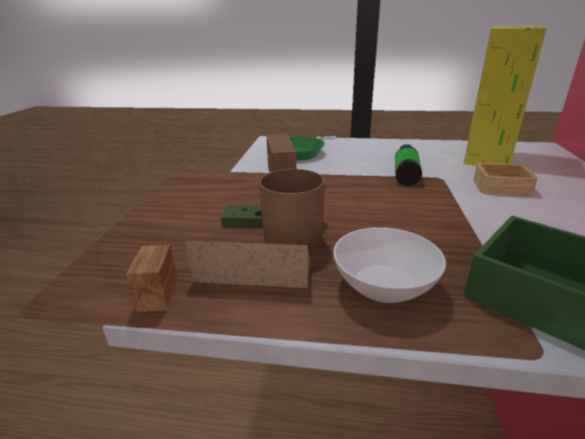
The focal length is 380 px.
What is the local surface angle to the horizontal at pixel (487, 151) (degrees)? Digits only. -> 90
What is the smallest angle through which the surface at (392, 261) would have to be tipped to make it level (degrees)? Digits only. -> 46
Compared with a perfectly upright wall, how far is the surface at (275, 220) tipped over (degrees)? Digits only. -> 1
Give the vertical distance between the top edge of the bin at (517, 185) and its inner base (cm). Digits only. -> 2.4
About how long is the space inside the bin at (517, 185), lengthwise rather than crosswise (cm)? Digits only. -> 6.8
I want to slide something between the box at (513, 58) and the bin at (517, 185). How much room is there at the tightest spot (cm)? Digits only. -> 5.4
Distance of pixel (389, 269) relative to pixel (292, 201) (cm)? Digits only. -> 14.1
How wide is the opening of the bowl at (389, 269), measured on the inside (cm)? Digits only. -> 11.3
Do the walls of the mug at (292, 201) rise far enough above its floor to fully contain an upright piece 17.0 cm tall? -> no
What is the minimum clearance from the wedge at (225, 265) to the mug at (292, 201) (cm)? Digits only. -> 1.1
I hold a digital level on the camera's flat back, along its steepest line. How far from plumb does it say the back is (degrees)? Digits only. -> 28
